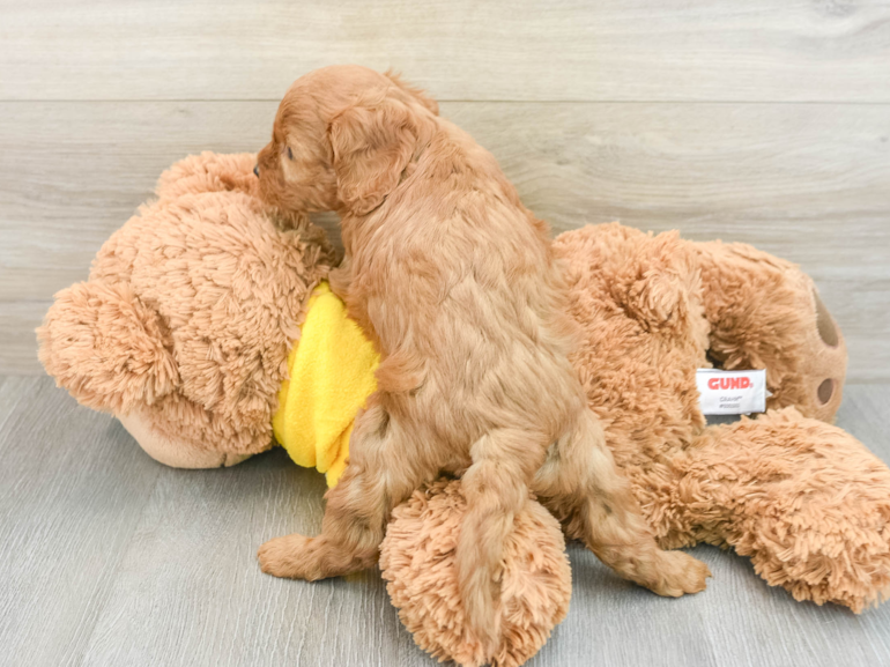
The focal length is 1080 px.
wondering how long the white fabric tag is 3.5 cm
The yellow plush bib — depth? 54.1 cm
